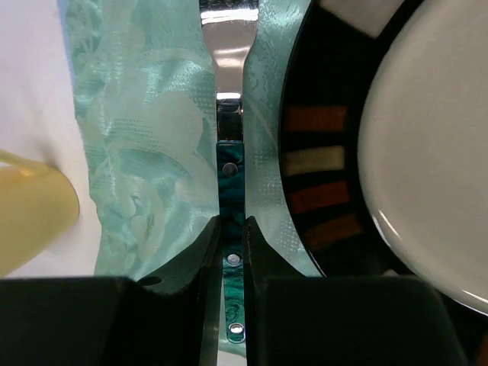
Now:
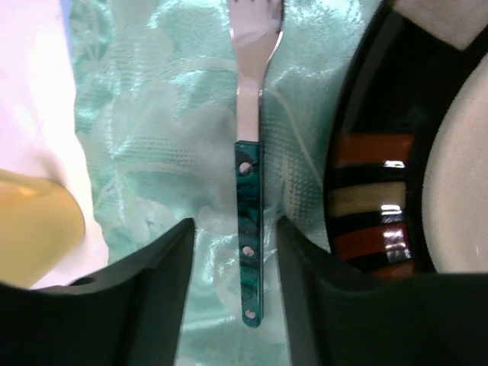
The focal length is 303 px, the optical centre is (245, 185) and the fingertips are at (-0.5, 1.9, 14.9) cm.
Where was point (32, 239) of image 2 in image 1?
[32, 214]
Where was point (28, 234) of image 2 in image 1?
[28, 210]
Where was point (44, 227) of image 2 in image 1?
[43, 204]
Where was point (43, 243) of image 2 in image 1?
[41, 218]
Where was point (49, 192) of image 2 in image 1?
[46, 173]
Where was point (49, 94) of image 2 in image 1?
[49, 84]
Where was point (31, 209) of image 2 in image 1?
[31, 189]
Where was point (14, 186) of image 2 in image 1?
[15, 168]
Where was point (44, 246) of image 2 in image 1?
[42, 221]
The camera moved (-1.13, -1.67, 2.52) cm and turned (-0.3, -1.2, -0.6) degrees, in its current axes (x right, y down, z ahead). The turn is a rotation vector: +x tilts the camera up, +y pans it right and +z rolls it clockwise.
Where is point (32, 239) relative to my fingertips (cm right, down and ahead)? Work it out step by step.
Same point in image 1: (32, 214)
Lens distortion: small
Corrected for the turn = (32, 214) rotated by (0.3, 1.2, 0.6) degrees = (41, 210)
Shift in y = 210 - 239 = -29 px
Pixels from centre = 210 - 185 = 25 px
Depth = (focal length × move down - pixels from centre × move ahead) / shift = (303 × (-1.67) - 25 × 2.52) / (-29) = (-506.01 - 63) / (-29) = -569.01 / (-29) = 19.6 cm
Right of the camera ≈ -14.0 cm
Down from the camera ≈ 3.5 cm
From the fingertips = (right, down, depth) - fingertips = (-14.0, 3.5, 19.6) - (-0.5, 1.9, 14.9) = (-13.5, 1.6, 4.7) cm
Would closing now pinch that exact spot? no
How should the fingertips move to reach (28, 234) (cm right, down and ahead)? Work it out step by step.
Same point in image 1: (28, 210)
Lens distortion: small
Corrected for the turn = (28, 210) rotated by (0.3, 1.2, 0.6) degrees = (37, 206)
Shift in y = 206 - 234 = -28 px
Pixels from centre = 206 - 185 = 21 px
Depth = (focal length × move down - pixels from centre × move ahead) / shift = (303 × (-1.67) - 21 × 2.52) / (-28) = (-506.01 - 52.92) / (-28) = -558.93 / (-28) = 20.0 cm
Right of the camera ≈ -14.6 cm
Down from the camera ≈ 3.3 cm
From the fingertips = (right, down, depth) - fingertips = (-14.6, 3.3, 20.0) - (-0.5, 1.9, 14.9) = (-14.1, 1.4, 5.1) cm
Would closing now pinch that exact spot? no
